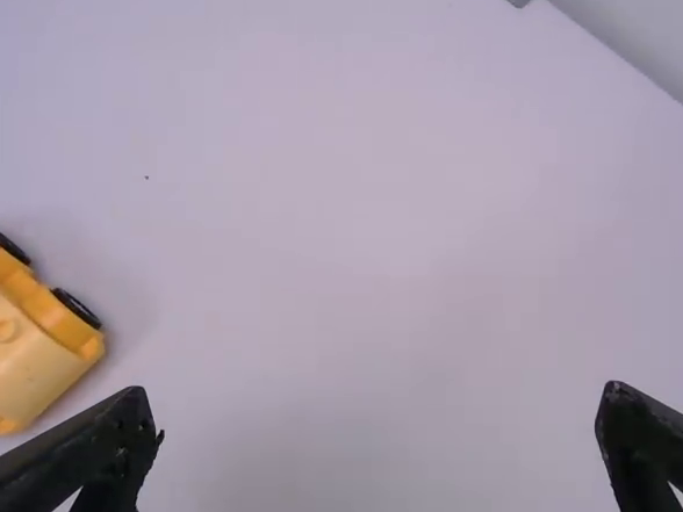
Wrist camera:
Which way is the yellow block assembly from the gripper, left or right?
left
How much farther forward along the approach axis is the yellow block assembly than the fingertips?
3.2 inches
